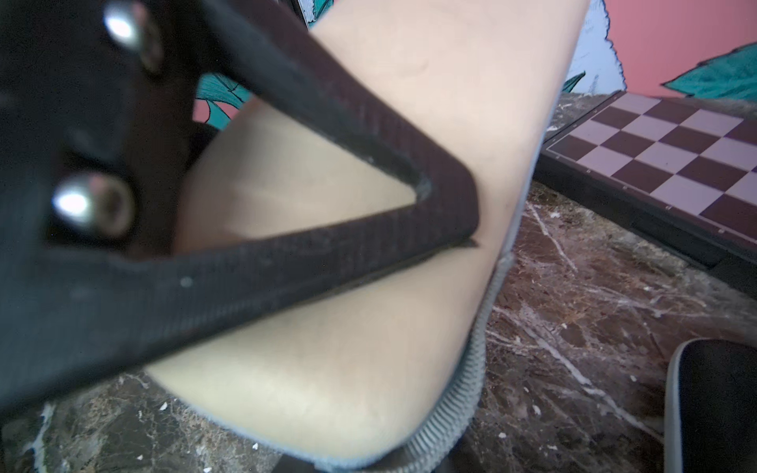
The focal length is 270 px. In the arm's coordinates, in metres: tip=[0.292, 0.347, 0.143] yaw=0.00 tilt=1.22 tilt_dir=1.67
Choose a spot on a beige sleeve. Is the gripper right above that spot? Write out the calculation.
Beige sleeve: pixel (329, 378)
Spot straight below the gripper: (421, 450)
Gap right in the picture ≈ 0.005 m, after correcting for the viewing angle (in raw pixels, the point is left of the landing spot)
Gap up in the picture ≈ -0.012 m, after correcting for the viewing angle (in raw pixels, the point is above the landing spot)
Picture right, in the arm's axes = (cos(yaw), sin(yaw)) = (cos(0.00), sin(0.00)) = (1.000, 0.000)
Picture up, in the arm's axes = (-sin(yaw), cos(yaw)) = (0.000, 1.000)
Move = gap right * picture right + gap up * picture up = 0.005 * (1.000, 0.000) + (-0.012) * (0.000, 1.000) = (0.005, -0.012) m
New position = tip + move = (0.292, 0.347) + (0.005, -0.012) = (0.297, 0.335) m
Length of the move = sqrt(0.005^2 + (-0.012)^2) = 0.013 m
Lined up (within 0.02 m)? 0.013 < 0.02, so yes
